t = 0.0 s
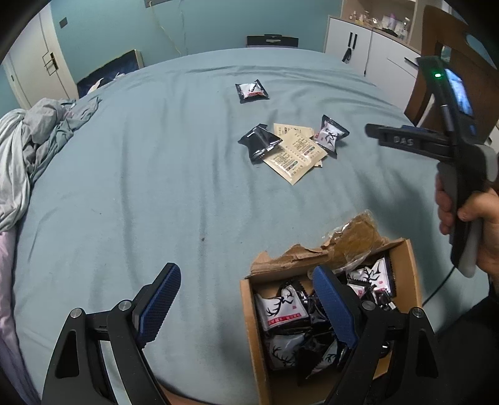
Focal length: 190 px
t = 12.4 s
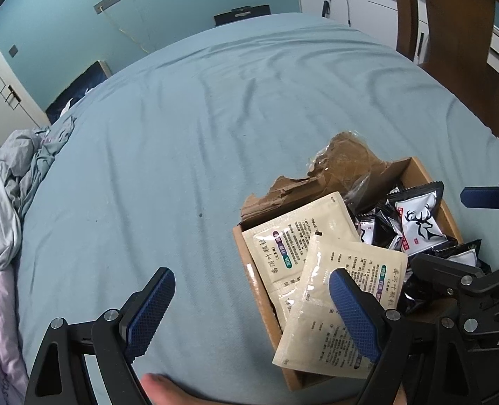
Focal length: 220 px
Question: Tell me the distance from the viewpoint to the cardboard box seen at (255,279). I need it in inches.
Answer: 5.3

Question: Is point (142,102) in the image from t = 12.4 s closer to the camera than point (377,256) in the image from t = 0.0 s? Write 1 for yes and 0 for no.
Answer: 0

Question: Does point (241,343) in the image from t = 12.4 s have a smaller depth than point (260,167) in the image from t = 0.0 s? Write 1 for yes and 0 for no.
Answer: 1

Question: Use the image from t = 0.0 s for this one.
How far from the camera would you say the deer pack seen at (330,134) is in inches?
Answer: 11.1

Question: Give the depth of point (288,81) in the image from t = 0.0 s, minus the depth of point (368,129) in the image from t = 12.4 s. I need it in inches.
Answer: 6.2

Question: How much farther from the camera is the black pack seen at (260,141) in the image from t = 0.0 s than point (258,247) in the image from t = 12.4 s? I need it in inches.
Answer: 5.3

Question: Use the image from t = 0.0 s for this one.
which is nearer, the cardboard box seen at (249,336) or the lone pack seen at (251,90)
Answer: cardboard box

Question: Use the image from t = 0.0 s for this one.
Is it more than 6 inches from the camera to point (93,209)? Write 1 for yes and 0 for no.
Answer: 1

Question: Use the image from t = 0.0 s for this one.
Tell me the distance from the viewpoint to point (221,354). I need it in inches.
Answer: 6.8

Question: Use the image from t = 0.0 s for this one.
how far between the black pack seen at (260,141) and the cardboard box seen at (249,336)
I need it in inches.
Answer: 10.0

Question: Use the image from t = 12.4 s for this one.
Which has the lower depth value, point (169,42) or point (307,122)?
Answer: point (307,122)

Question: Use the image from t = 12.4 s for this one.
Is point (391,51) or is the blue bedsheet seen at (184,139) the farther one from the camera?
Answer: point (391,51)

